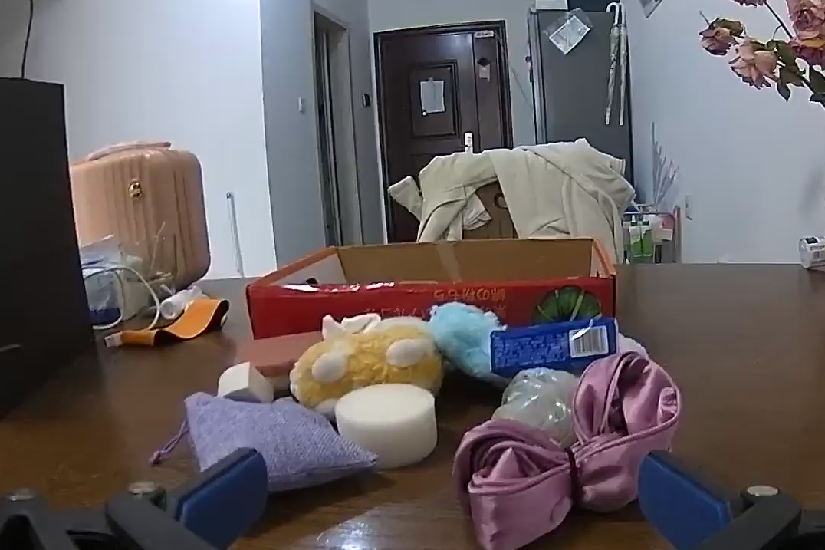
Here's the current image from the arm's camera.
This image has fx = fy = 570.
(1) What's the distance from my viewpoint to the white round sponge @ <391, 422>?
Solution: 31.8 cm, roughly.
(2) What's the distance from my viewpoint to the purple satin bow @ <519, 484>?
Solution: 23.7 cm, roughly.
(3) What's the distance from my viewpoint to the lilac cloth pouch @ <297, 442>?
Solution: 29.3 cm, roughly.
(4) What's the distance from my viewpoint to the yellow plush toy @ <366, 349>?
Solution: 38.1 cm, roughly.
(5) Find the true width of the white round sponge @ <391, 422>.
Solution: It measures about 5.7 cm.
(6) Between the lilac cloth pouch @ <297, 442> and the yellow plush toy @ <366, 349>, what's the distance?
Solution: Approximately 10.2 cm.
